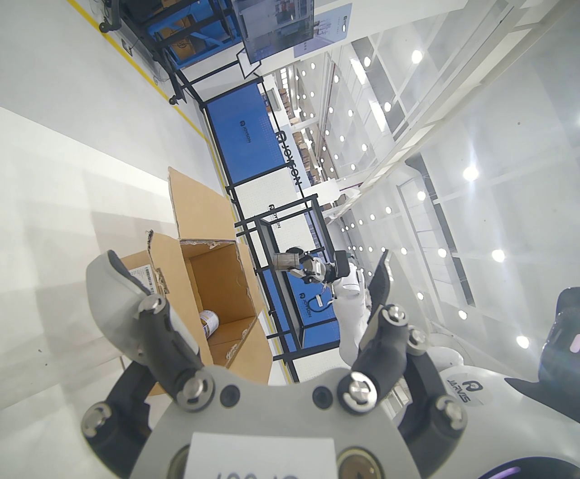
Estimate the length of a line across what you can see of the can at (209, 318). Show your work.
Physical span ≈ 5.6 cm
Opposite edges: (207, 310), (213, 332)
Span in the image = √((213 - 207)² + (332 - 310)²) = 23 px
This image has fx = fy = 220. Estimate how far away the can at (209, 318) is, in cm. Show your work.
Distance from the camera = focal length · physical span / span in the image = 220 · 5.6 / 23 = 53.6 cm
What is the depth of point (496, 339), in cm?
394.6
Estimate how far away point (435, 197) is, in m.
4.537
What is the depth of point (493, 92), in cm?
310.9
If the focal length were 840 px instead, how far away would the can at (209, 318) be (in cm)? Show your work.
Distance from the camera = focal length · physical span / span in the image = 840 · 5.6 / 23 = 204.5 cm
